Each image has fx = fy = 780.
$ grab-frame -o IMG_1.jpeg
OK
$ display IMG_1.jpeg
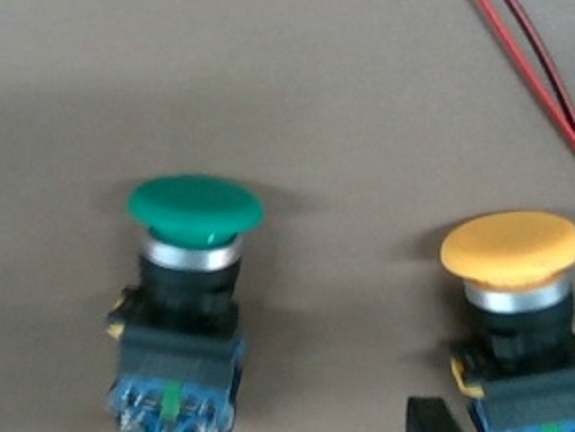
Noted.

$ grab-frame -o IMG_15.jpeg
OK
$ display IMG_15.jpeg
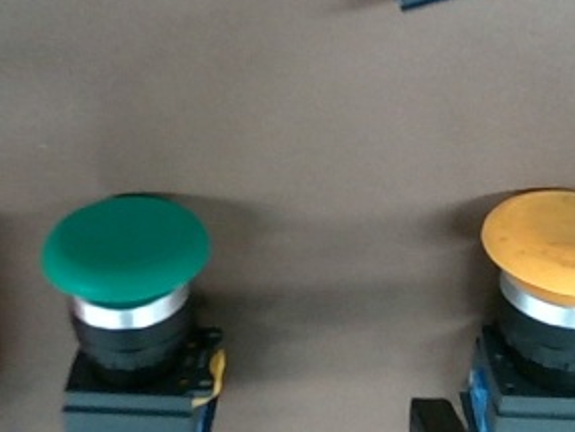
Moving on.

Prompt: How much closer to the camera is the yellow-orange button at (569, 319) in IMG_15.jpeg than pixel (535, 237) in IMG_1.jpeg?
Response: 4.7 cm

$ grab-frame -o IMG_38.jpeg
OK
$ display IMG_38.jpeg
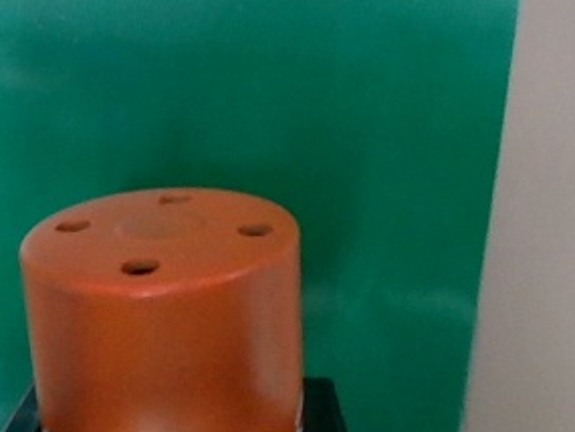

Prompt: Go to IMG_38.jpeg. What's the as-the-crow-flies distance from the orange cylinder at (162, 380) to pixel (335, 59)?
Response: 9.6 cm

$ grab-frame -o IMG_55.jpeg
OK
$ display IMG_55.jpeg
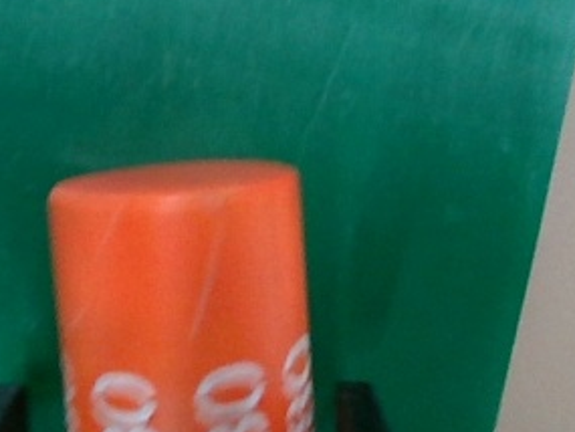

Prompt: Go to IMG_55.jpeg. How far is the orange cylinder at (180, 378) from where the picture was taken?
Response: 12.2 cm

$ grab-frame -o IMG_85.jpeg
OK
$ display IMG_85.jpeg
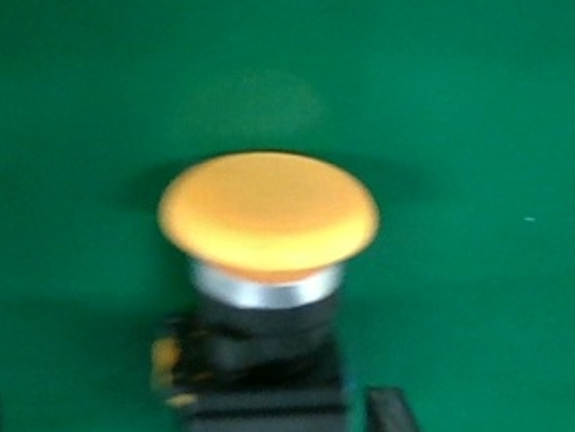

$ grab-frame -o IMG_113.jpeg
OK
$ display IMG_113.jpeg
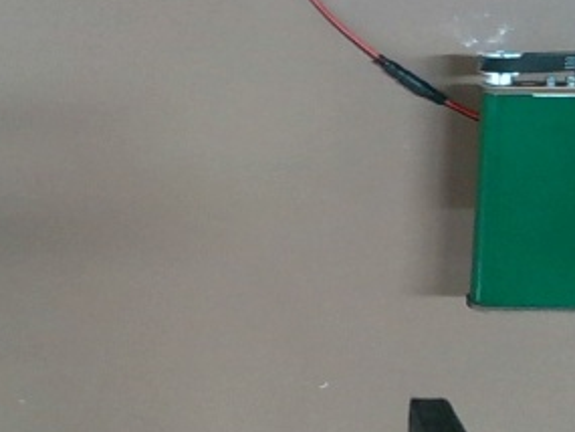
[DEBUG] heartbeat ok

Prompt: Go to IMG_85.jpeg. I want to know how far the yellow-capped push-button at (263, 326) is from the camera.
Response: 16.1 cm

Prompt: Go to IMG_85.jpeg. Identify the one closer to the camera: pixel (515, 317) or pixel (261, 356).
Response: Pixel (261, 356)

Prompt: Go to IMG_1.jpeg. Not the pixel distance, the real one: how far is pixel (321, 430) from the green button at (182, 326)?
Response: 6.6 cm

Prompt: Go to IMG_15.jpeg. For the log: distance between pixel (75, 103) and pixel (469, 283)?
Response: 11.0 cm

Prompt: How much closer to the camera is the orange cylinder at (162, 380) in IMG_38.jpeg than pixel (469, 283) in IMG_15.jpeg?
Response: 9.4 cm

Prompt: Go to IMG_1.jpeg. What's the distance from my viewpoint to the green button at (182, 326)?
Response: 22.5 cm

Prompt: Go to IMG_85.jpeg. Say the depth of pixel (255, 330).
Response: 16.1 cm

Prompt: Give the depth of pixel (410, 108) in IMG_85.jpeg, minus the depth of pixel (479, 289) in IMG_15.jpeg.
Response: -4.6 cm

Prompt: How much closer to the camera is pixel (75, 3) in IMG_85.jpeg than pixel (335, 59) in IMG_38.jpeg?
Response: 3.9 cm

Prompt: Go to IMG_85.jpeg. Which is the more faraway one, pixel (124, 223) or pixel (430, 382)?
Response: Pixel (430, 382)

